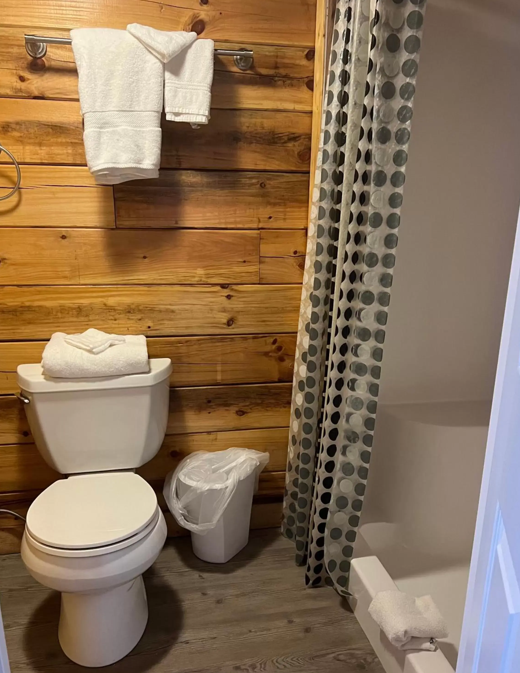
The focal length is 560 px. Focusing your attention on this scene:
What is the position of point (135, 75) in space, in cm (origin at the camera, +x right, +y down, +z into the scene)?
(-38, -80, 173)

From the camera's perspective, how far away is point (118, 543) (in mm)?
1530

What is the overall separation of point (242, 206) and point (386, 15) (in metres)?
0.78

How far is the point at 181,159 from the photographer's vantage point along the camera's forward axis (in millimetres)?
1959

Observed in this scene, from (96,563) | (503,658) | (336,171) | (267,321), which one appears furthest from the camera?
(267,321)

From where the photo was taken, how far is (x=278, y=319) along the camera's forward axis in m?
2.18

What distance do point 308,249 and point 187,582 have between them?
1.28m

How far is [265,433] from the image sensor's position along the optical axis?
2.29 m

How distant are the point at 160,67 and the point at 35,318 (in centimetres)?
94

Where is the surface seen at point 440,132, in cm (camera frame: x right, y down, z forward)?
(69, -78, 215)

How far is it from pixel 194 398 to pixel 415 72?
4.42 feet

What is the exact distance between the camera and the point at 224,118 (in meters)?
1.96

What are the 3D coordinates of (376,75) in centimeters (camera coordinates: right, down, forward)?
(32, -71, 153)

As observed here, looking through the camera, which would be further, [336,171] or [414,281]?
[414,281]

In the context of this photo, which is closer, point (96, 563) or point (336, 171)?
point (96, 563)

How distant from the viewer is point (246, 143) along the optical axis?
2.00 m

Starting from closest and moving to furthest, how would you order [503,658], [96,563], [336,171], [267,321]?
[503,658], [96,563], [336,171], [267,321]

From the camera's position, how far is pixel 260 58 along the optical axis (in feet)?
6.36

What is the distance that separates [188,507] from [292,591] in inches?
18.7

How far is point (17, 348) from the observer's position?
6.54 feet

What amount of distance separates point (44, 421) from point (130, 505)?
0.43 m

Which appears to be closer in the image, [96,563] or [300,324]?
[96,563]

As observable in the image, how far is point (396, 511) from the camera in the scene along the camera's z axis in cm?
207
